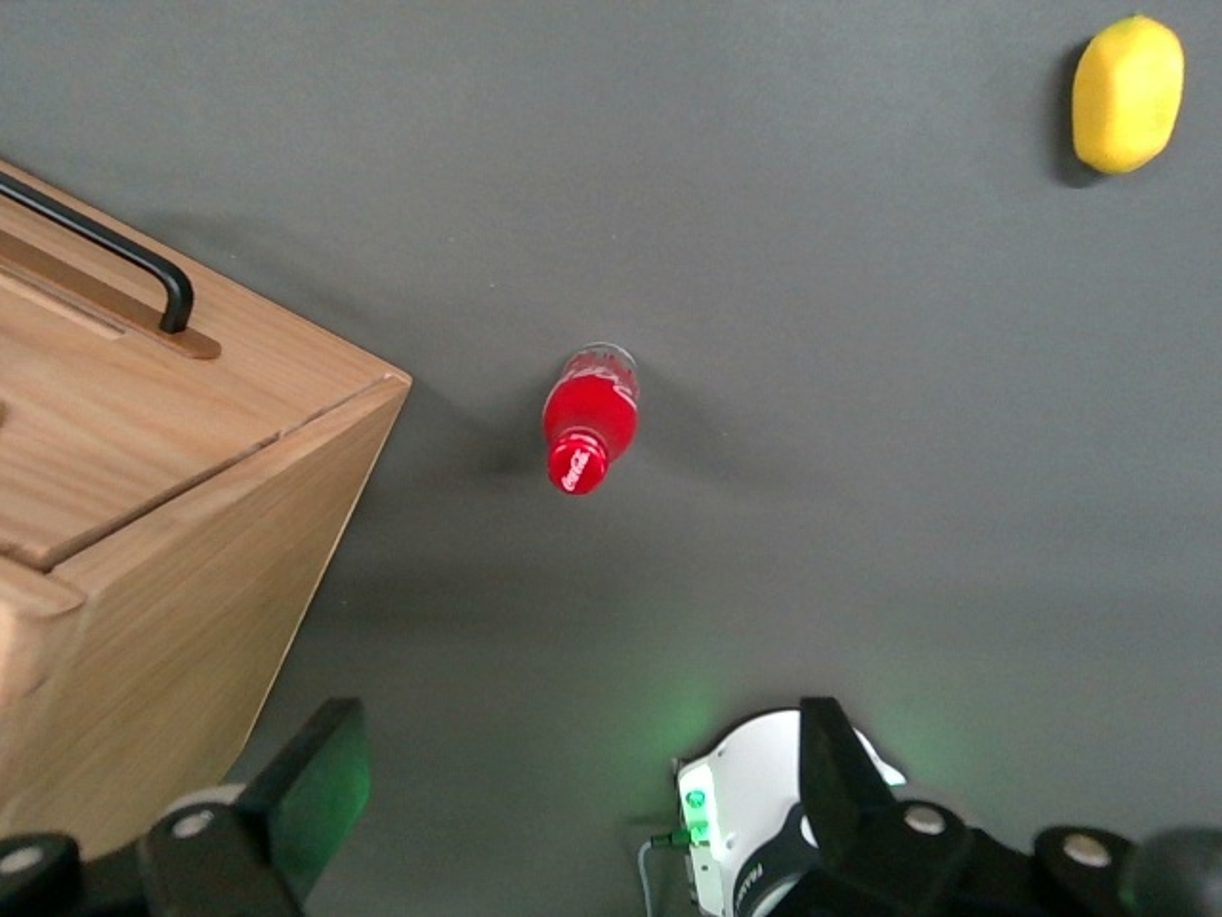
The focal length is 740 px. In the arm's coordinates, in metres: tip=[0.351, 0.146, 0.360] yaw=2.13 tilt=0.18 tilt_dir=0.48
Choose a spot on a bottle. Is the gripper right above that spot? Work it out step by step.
Bottle: at (592, 402)
Going straight down, the gripper lands at: (607, 434)
Error right in the image ≈ -0.009 m
Error up in the image ≈ 0.009 m
Image right, in the arm's axes = (cos(yaw), sin(yaw)) = (cos(2.13), sin(2.13)) = (-0.531, 0.848)
Image up, in the arm's axes = (-sin(yaw), cos(yaw)) = (-0.848, -0.531)
Move = error right × image right + error up × image up = -0.009 × (-0.531, 0.848) + 0.009 × (-0.848, -0.531) = (-0.003, -0.012) m
Target = tip + move = (0.351, 0.146) + (-0.003, -0.012) = (0.348, 0.134) m
Length of the move = √((-0.003)² + (-0.012)²) = 0.012 m
Lined up (within 0.02 m)? 0.012 < 0.02, so yes
